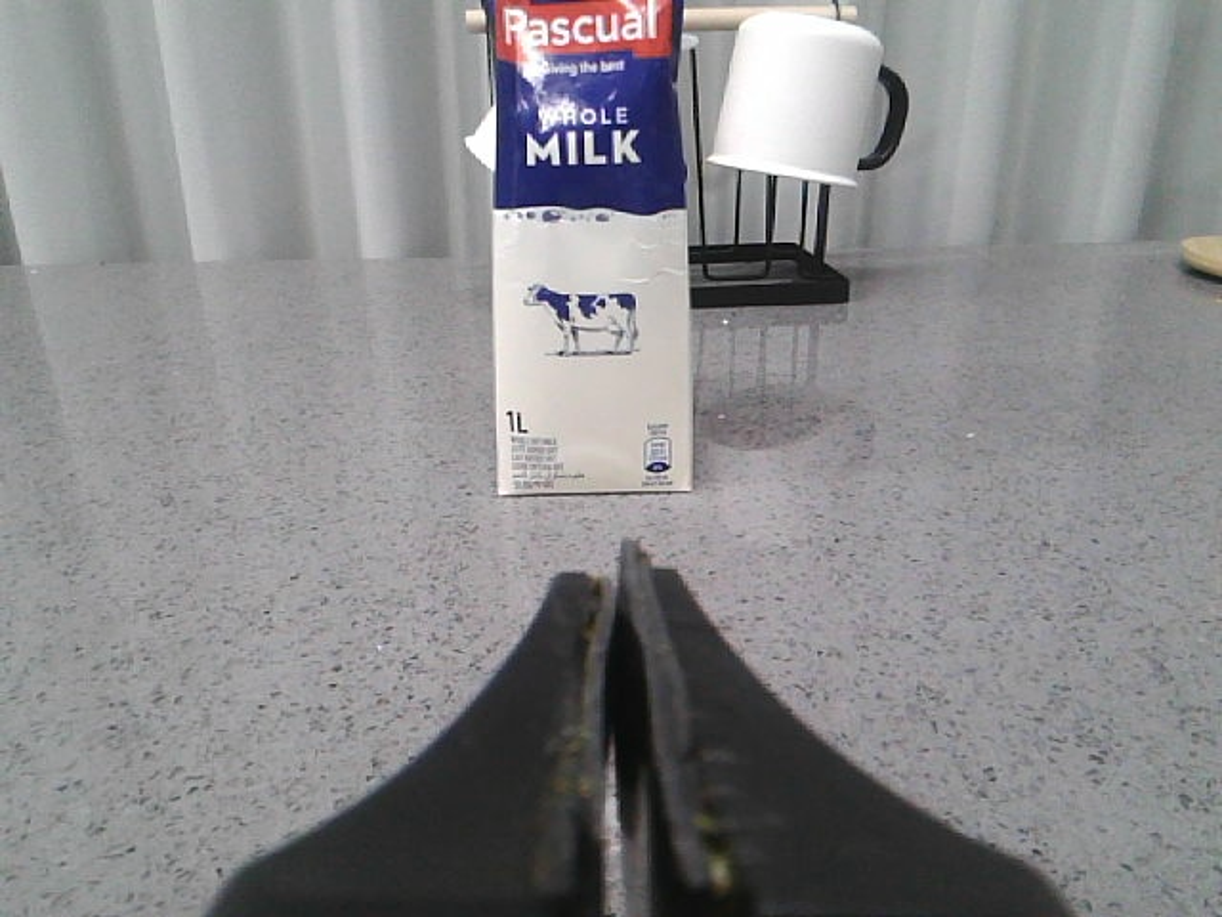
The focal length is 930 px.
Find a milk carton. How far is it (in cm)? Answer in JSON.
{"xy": [592, 218], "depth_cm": 30.9}
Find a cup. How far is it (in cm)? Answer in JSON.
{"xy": [804, 71], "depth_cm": 53.2}
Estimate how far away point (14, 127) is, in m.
0.71
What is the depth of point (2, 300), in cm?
64.5
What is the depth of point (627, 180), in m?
0.30
